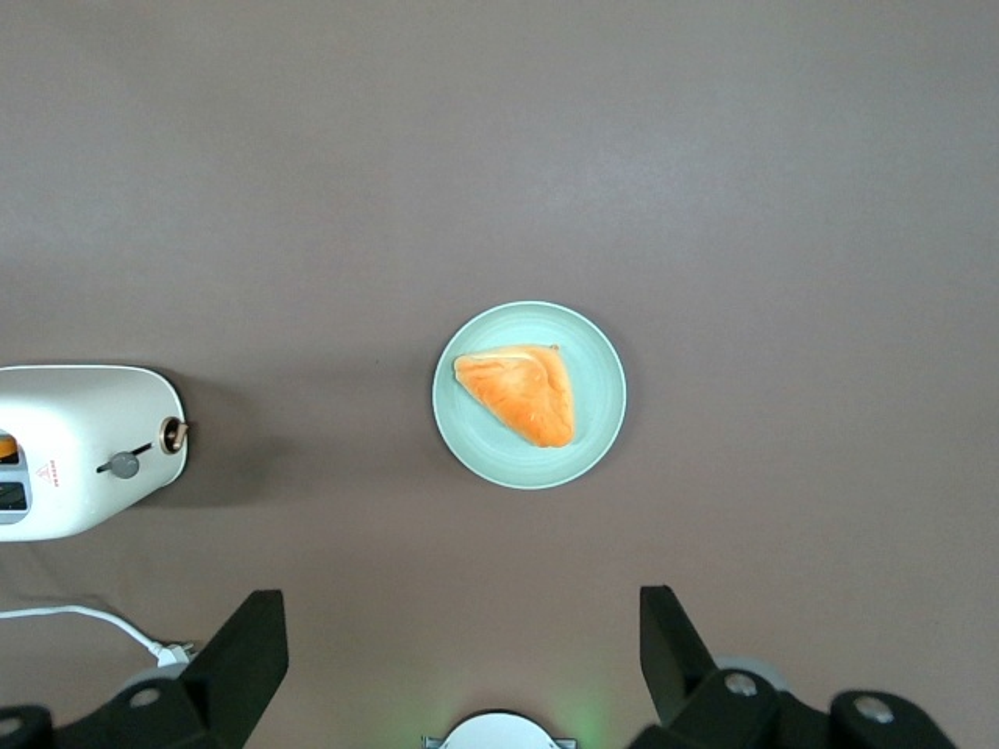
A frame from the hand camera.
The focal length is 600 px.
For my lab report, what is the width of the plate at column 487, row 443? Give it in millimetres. 198 millimetres
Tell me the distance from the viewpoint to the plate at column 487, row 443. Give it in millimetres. 648 millimetres
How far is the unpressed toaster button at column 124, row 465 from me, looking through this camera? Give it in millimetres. 524 millimetres
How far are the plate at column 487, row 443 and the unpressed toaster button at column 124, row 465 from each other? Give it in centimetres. 33.9 centimetres
